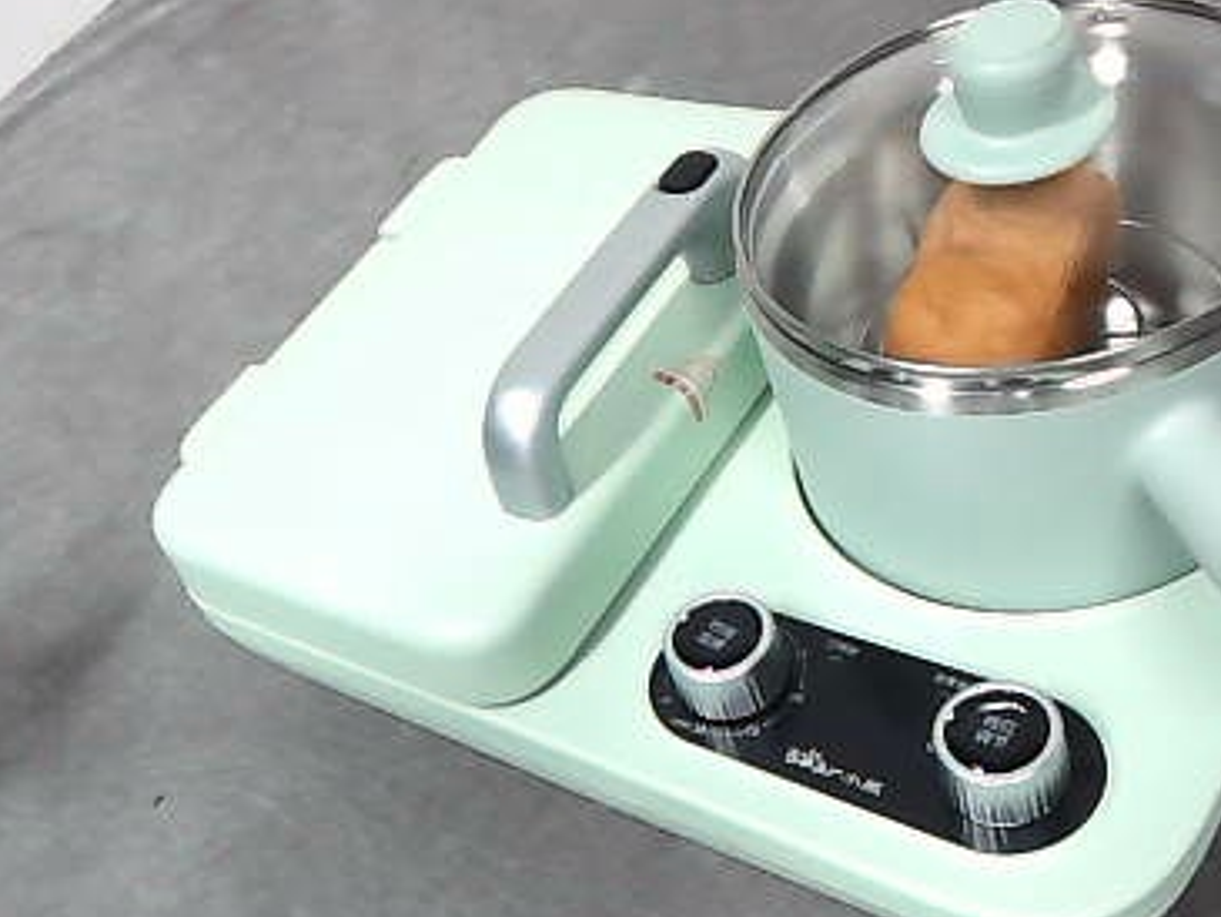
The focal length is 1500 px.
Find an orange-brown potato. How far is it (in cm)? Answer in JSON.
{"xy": [1001, 286], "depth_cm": 39.2}
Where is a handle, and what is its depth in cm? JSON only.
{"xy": [677, 219], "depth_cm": 46.1}
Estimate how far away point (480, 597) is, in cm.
44.3
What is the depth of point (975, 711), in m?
0.389
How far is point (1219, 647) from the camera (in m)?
0.399
